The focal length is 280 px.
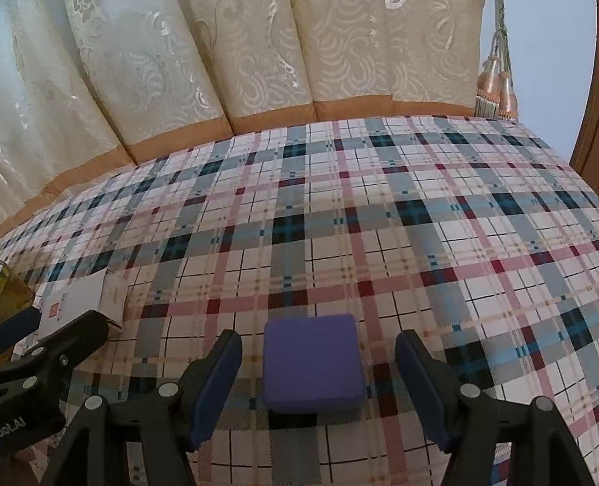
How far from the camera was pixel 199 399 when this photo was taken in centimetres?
6.9

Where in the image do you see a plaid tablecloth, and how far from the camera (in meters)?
(404, 231), 0.166 meters

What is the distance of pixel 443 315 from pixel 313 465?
9.5 centimetres

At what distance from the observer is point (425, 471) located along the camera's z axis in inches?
2.95

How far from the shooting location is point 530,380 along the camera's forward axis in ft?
0.285

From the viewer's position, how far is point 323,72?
0.824 ft

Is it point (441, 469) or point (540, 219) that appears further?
point (540, 219)

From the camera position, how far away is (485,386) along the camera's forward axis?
0.093 metres

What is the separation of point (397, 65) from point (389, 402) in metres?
0.300

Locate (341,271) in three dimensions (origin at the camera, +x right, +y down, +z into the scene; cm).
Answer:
(2.3, 1.6, 15.3)

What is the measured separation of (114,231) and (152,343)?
0.482ft

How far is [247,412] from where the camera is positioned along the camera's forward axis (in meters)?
0.107

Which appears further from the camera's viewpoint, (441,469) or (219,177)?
(219,177)

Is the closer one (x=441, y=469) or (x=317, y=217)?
(x=441, y=469)

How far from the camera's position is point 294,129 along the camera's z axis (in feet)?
0.937

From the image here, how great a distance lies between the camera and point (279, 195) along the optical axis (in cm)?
21.0

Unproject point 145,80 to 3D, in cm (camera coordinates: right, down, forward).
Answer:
(-17.4, -18.4, 23.7)

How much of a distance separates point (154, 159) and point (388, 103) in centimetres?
29.0
